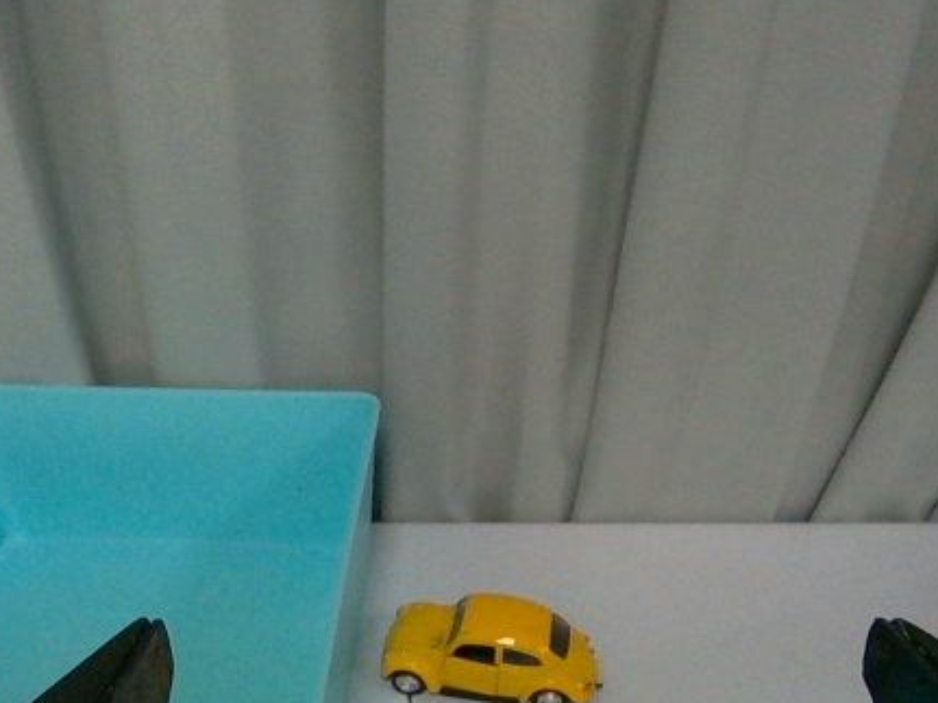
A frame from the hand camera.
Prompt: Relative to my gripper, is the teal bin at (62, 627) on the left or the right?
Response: left

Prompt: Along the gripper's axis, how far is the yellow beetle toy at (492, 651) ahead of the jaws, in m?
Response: 0.232

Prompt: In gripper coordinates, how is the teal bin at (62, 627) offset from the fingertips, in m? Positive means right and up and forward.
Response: [-0.205, -0.249, 0.276]

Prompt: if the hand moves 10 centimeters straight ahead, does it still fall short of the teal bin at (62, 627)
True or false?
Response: True.

